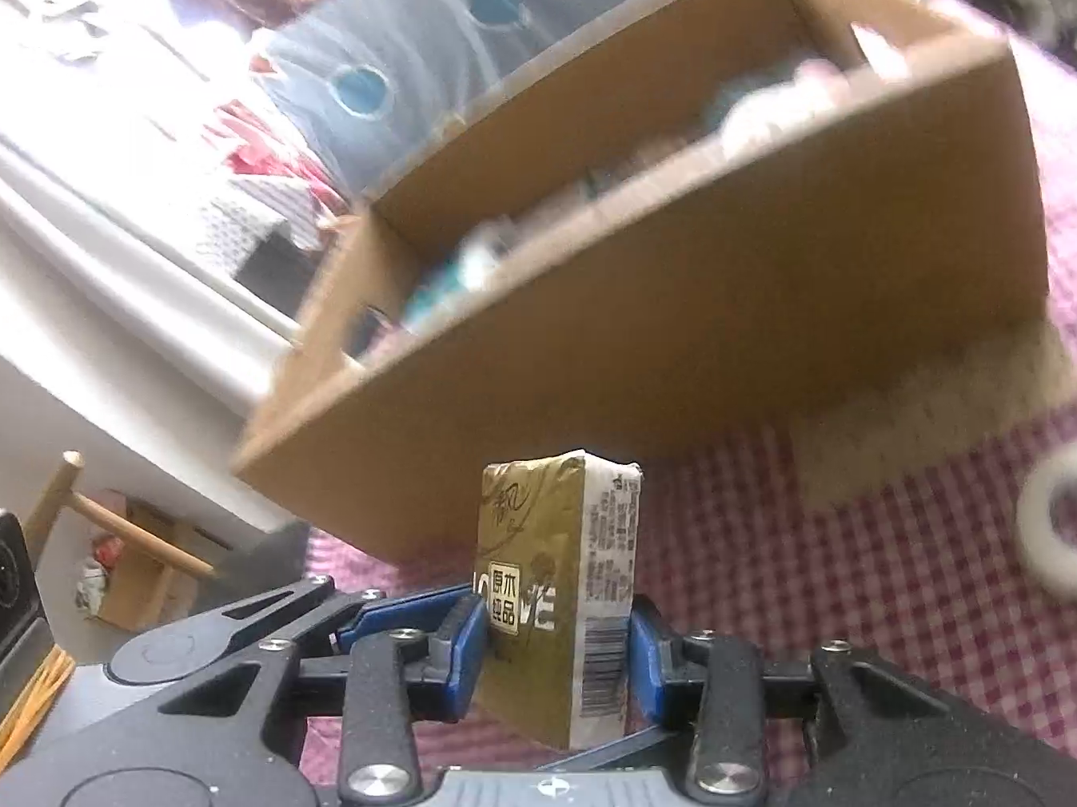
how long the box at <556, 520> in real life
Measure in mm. Approx. 65 mm
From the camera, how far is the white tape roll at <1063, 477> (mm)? Approx. 140 mm
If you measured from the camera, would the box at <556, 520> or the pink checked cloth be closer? The box
